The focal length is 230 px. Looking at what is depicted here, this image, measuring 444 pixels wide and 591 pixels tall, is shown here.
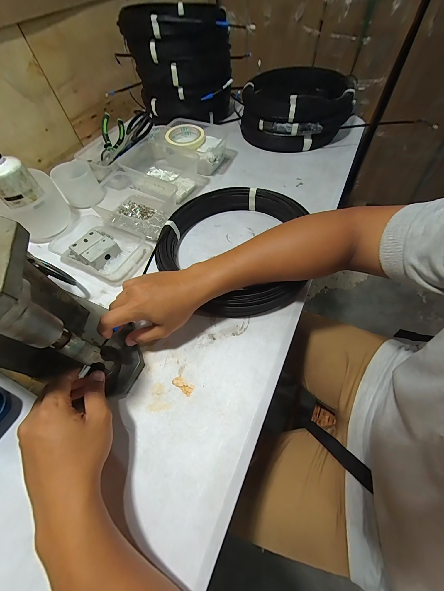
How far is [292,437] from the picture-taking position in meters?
0.45

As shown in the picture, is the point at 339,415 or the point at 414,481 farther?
the point at 339,415

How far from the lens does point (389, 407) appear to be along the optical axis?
330mm

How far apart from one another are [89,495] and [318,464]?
35.3 centimetres

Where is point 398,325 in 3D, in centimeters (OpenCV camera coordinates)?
(83.3, 14.0, 107.0)

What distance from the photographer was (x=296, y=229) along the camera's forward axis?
317mm

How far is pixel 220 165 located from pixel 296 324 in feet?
1.61

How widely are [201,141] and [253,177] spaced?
0.16 m

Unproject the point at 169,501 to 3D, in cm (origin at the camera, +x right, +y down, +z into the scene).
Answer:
(-6.0, 23.6, 25.9)

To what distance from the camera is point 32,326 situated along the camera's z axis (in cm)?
20.2

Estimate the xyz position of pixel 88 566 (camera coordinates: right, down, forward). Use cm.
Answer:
(-10.6, 21.6, 18.1)

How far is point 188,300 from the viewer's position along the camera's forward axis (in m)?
0.31

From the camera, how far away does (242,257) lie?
1.040 ft

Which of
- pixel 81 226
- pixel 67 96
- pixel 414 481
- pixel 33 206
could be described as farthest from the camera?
pixel 67 96

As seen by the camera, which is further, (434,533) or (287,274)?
(287,274)

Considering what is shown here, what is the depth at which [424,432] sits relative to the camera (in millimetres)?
252

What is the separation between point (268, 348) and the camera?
346 mm

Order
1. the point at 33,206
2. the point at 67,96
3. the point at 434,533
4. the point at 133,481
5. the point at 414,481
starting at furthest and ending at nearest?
1. the point at 67,96
2. the point at 33,206
3. the point at 133,481
4. the point at 414,481
5. the point at 434,533

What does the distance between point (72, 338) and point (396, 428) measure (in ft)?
1.38

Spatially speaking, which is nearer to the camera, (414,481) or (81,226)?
(414,481)

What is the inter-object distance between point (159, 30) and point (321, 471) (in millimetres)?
974

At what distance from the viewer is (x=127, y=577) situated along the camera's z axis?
0.19m

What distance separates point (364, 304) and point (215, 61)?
108.7cm
